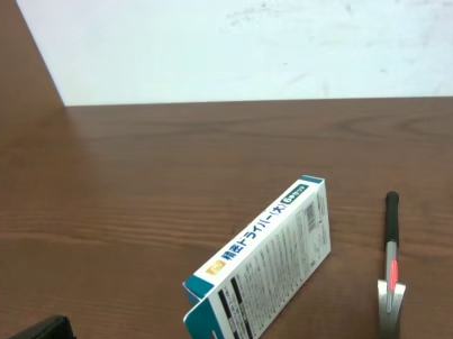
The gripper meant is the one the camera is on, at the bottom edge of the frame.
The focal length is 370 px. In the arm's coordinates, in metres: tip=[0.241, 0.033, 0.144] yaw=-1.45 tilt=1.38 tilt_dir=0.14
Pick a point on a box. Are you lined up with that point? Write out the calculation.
Box: pixel (242, 286)
Going straight down, the gripper lands: below the picture
Offset right in the picture ≈ -0.033 m
Offset up in the picture ≈ 0.096 m
Picture right, in the arm's axes = (cos(yaw), sin(yaw)) = (cos(-1.45), sin(-1.45)) = (0.121, -0.993)
Picture up, in the arm's axes = (-sin(yaw), cos(yaw)) = (0.993, 0.121)
Move = offset right × picture right + offset up × picture up = -0.033 × (0.121, -0.993) + 0.096 × (0.993, 0.121) = (0.091, 0.044) m
Target = tip + move = (0.241, 0.033) + (0.091, 0.044) = (0.332, 0.077) m
Length of the move = √(0.091² + 0.044²) = 0.101 m
Lined up (within 0.02 m)? 0.101 ≥ 0.02, so no
